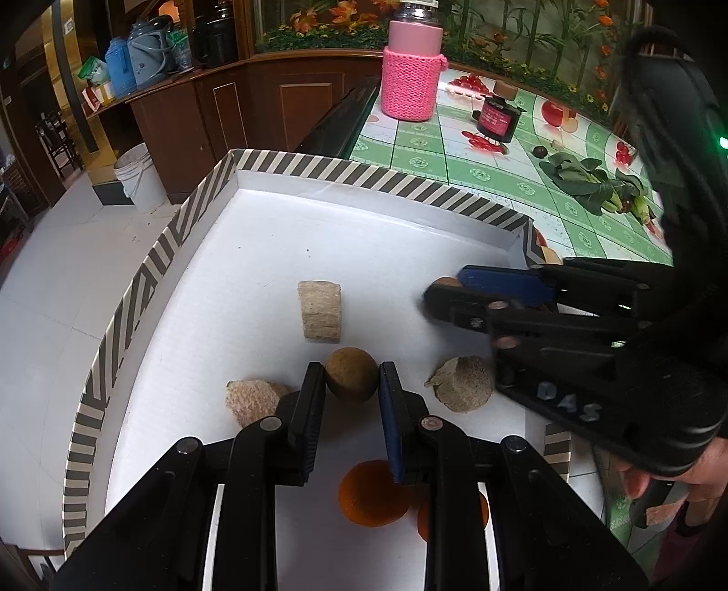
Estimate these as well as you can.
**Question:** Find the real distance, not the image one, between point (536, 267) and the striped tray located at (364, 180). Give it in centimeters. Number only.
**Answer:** 12.0

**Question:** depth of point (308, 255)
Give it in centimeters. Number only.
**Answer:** 16.9

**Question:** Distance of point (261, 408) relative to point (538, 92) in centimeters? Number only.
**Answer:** 130.3

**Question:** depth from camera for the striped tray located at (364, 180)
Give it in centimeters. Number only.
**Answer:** 17.5

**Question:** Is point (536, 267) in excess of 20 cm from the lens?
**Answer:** nope

